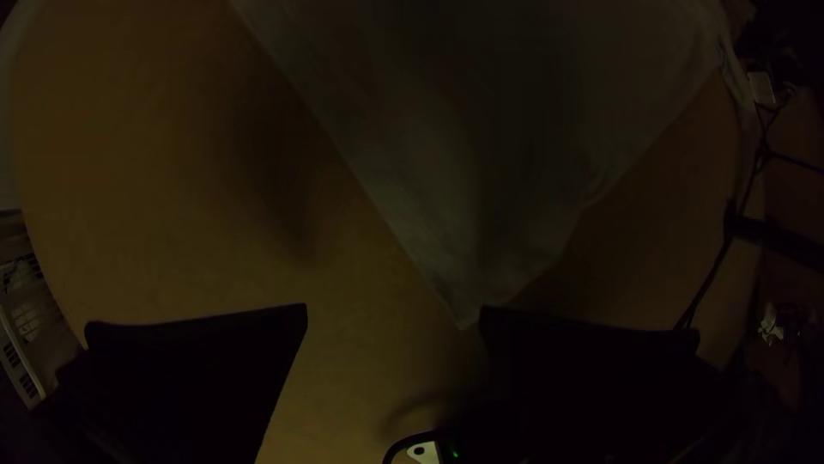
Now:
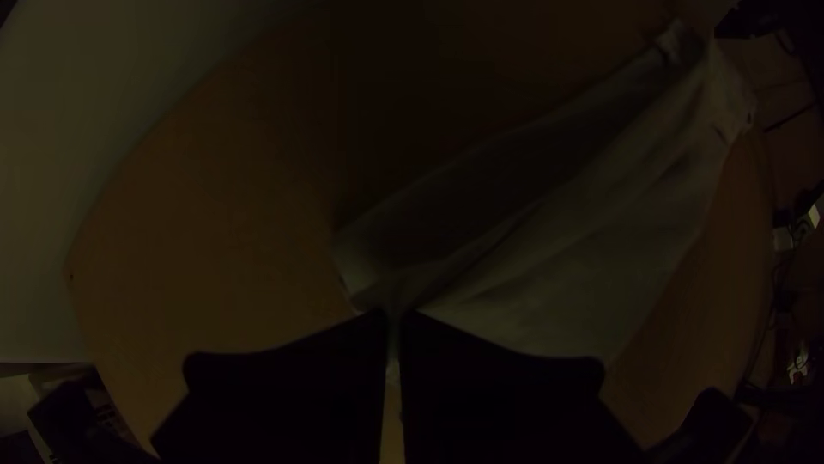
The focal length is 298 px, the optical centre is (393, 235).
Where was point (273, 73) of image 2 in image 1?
out of view
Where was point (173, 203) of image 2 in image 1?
out of view
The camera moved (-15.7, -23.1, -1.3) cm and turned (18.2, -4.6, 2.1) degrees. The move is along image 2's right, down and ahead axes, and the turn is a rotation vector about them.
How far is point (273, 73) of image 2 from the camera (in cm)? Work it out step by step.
In image 1: out of view, so can't triangulate
Depth ≈ 19.8 cm
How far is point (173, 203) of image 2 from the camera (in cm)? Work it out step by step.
In image 1: out of view, so can't triangulate
Depth ≈ 18.5 cm
